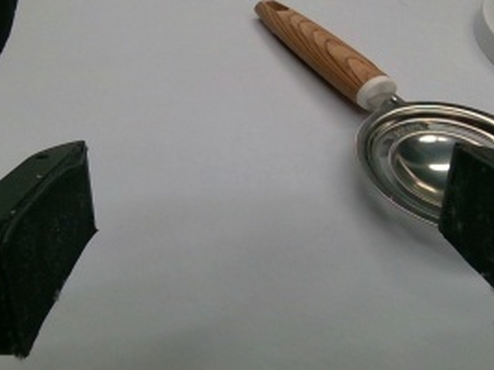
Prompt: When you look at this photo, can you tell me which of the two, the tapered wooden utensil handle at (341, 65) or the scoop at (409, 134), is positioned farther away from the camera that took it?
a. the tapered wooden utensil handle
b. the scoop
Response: a.

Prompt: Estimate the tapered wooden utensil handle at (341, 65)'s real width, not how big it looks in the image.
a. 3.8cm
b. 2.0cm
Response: b.

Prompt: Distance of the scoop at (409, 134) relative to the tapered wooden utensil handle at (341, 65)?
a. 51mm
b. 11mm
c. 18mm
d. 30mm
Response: a.

